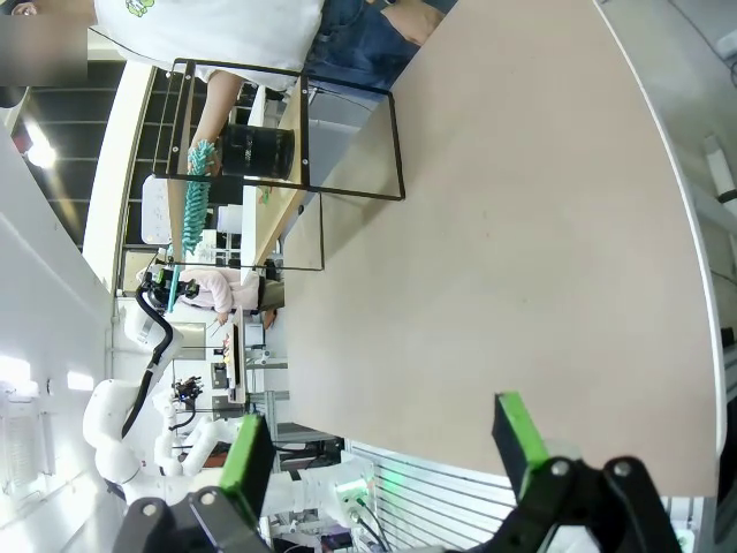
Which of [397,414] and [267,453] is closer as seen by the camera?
[267,453]

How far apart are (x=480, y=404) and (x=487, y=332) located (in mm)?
83

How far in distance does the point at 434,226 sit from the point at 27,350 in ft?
11.354

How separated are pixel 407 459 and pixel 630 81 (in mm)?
833

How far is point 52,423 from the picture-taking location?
2.814m

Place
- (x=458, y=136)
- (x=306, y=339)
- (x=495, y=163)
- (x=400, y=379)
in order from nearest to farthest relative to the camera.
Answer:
(x=495, y=163), (x=458, y=136), (x=400, y=379), (x=306, y=339)

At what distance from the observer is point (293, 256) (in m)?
1.240

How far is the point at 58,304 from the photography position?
3.216 metres

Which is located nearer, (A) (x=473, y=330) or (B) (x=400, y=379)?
(A) (x=473, y=330)

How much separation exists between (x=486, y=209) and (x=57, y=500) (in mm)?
4076

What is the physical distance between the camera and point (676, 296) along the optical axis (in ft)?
0.782

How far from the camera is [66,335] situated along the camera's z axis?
3395 millimetres

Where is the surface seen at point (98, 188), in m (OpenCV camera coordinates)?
(-3.814, -1.359, 4.876)

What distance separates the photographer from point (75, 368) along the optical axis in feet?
11.796

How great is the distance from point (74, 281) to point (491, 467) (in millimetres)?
4664

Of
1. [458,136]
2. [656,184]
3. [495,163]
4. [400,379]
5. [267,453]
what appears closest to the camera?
[267,453]

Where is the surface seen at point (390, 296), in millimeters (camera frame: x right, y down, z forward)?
(34, 18, 648)

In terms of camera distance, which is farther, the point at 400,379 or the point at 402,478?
the point at 402,478

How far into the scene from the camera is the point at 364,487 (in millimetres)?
998

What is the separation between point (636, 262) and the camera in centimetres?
27.1

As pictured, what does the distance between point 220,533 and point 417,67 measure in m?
0.638

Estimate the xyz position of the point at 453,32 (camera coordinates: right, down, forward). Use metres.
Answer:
(0.114, -0.343, 0.486)

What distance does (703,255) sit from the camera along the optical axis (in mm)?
220
